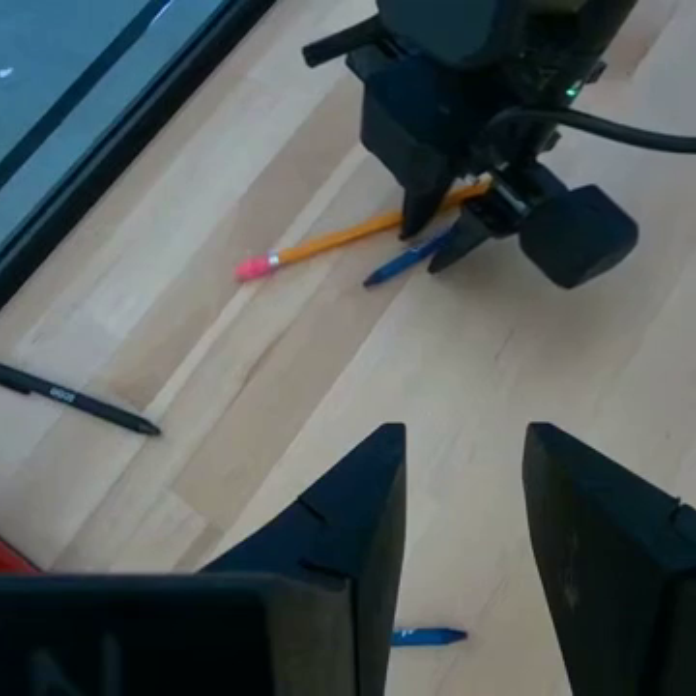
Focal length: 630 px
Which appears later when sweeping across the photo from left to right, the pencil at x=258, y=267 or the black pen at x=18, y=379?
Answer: the pencil
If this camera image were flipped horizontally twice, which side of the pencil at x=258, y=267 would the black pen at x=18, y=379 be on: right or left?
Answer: left
